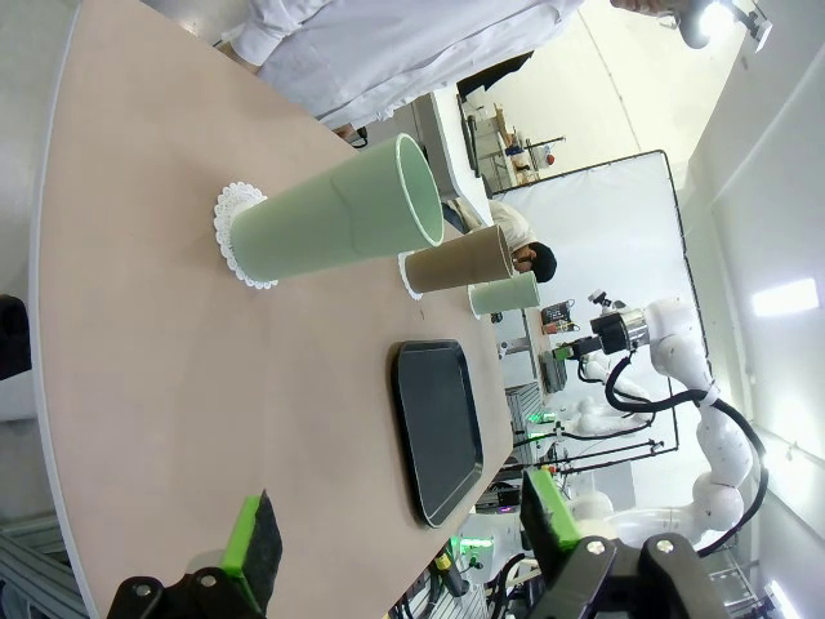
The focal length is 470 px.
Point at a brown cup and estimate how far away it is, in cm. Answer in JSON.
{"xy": [460, 262], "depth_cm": 69.5}
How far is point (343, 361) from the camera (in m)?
0.496
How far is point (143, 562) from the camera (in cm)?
21.9
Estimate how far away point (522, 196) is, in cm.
361.3
